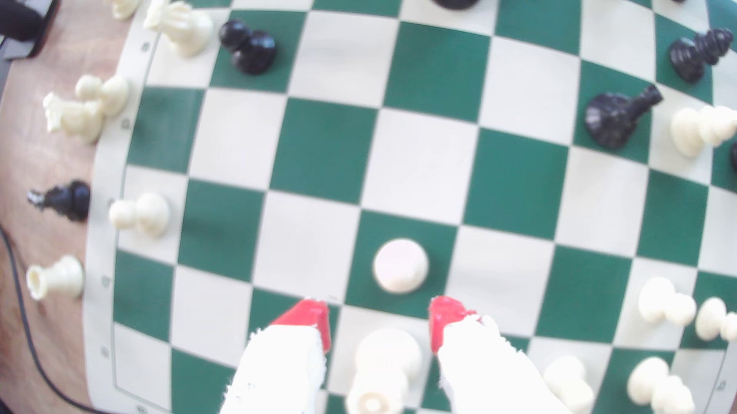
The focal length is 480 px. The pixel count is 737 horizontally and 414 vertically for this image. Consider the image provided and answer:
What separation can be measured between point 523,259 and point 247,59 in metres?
0.130

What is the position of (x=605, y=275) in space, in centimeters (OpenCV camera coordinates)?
(8.6, 2.3, 16.7)

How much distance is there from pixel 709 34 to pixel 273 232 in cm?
19.8

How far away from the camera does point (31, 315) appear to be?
0.194 m

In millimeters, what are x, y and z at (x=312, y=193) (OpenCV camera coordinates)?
(-28, -9, 177)

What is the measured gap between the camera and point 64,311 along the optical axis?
0.191 metres

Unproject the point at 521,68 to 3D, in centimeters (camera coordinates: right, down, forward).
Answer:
(5.2, -5.8, 16.9)

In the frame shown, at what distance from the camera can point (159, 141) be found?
0.600 feet

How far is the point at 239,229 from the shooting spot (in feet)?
0.589

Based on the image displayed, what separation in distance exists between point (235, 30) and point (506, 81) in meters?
0.103

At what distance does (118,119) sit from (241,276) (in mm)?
98

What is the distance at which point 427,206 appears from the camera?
173 mm

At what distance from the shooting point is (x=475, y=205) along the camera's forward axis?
0.171m

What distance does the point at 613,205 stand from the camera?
16.6 centimetres

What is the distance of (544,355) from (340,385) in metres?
0.081

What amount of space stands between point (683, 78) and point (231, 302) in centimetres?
21.9

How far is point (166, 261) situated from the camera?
183 millimetres

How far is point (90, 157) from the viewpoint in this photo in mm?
189
